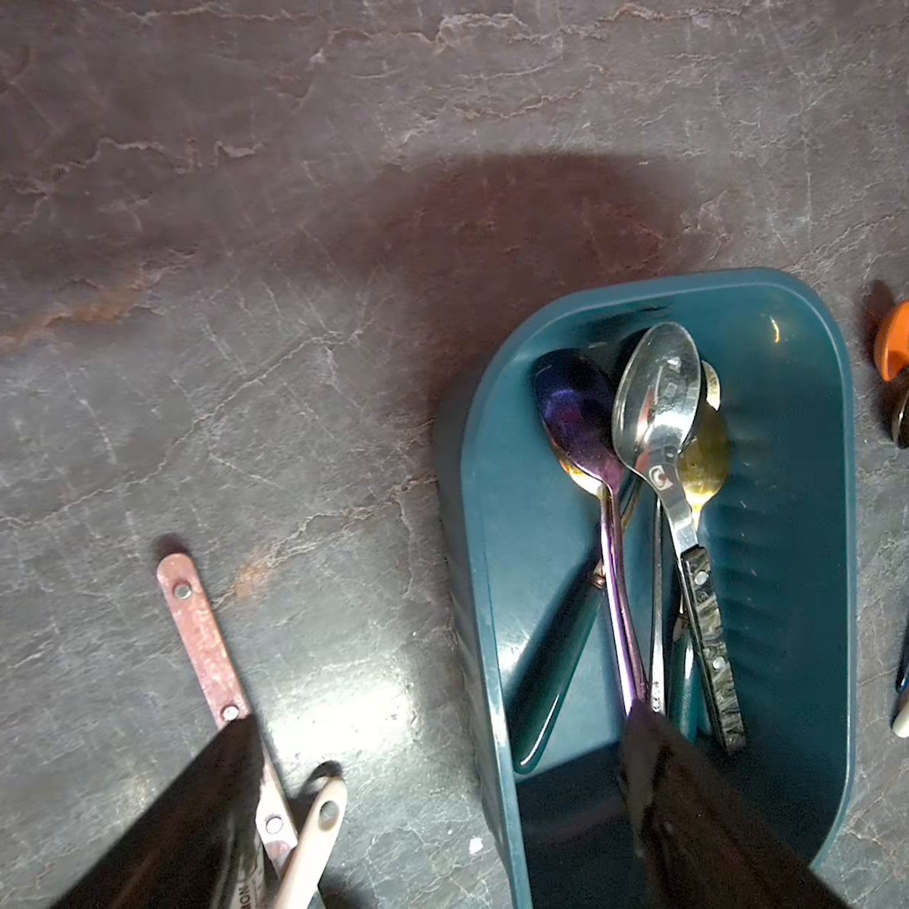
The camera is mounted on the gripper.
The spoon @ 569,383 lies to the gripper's right.
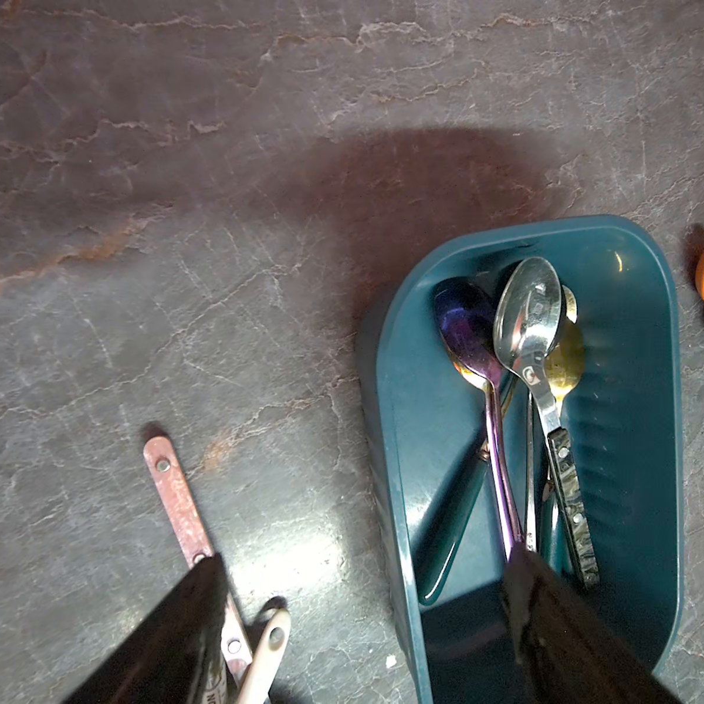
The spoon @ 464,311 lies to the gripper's right.
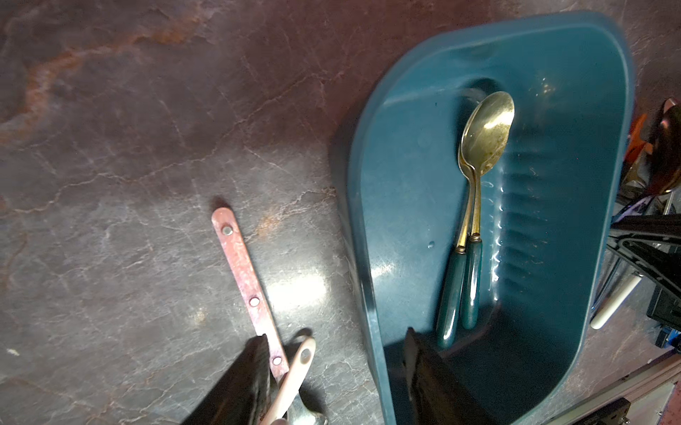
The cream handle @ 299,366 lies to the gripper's left.
